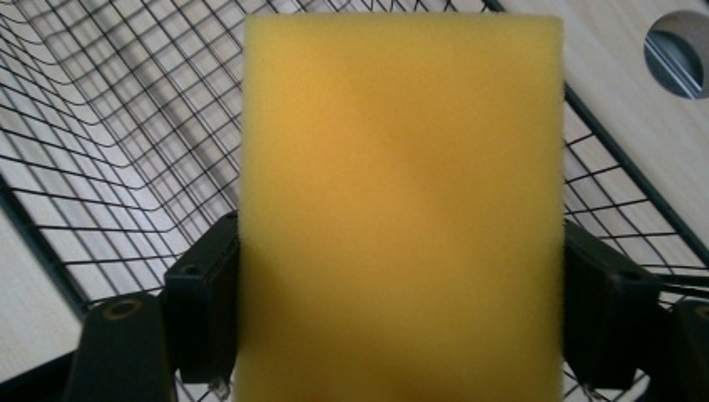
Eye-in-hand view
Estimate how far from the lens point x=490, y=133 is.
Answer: Depth: 2.8 inches.
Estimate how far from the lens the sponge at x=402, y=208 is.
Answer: Depth: 2.8 inches.
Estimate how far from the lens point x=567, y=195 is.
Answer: Depth: 7.2 inches.
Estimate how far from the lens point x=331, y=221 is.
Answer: Depth: 2.8 inches.
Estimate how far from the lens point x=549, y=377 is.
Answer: Depth: 2.9 inches.
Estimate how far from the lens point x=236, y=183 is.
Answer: Depth: 7.1 inches.
